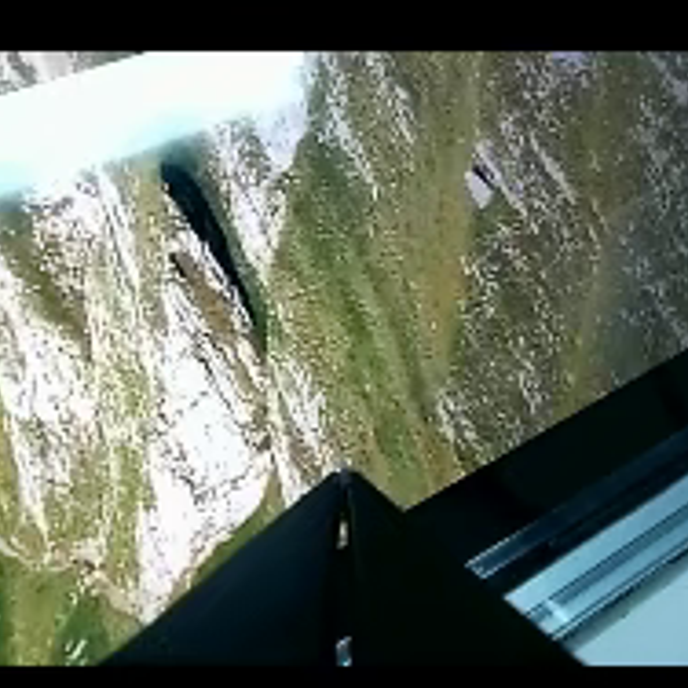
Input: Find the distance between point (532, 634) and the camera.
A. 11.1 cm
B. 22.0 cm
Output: A
